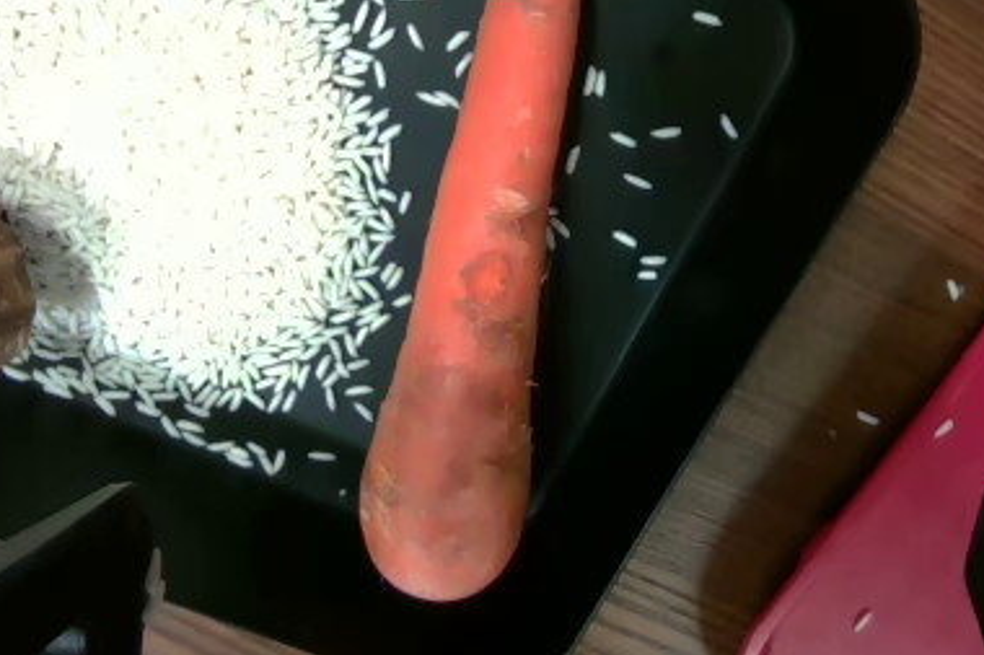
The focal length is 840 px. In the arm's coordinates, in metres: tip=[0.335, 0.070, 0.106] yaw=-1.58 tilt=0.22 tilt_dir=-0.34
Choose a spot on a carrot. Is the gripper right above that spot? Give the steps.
Carrot: pixel (477, 283)
Spot straight below the gripper: (534, 284)
Error right in the picture ≈ -0.012 m
Error up in the picture ≈ 0.001 m
Picture right, in the arm's axes = (cos(yaw), sin(yaw)) = (cos(-1.58), sin(-1.58)) = (-0.009, -1.000)
Picture up, in the arm's axes = (-sin(yaw), cos(yaw)) = (1.000, -0.009)
Move = error right × picture right + error up × picture up = -0.012 × (-0.009, -1.000) + 0.001 × (1.000, -0.009) = (0.001, 0.012) m
Goal = tip + move = (0.335, 0.070) + (0.001, 0.012) = (0.336, 0.082) m
Distance to move = √(0.001² + 0.012²) = 0.012 m
Lined up (within 0.02 m)? 0.012 < 0.02, so yes
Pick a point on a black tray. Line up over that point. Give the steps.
Black tray: pixel (778, 50)
Spot straight below the gripper: (534, 284)
Error right in the picture ≈ 0.058 m
Error up in the picture ≈ 0.051 m
Picture right, in the arm's axes = (cos(yaw), sin(yaw)) = (cos(-1.58), sin(-1.58)) = (-0.009, -1.000)
Picture up, in the arm's axes = (-sin(yaw), cos(yaw)) = (1.000, -0.009)
Move = error right × picture right + error up × picture up = 0.058 × (-0.009, -1.000) + 0.051 × (1.000, -0.009) = (0.050, -0.058) m
Goal = tip + move = (0.335, 0.070) + (0.050, -0.058) = (0.385, 0.012) m
Distance to move = √(0.050² + (-0.058)²) = 0.077 m
Lined up before moving (within 0.02 m)? 0.077 ≥ 0.02, so no
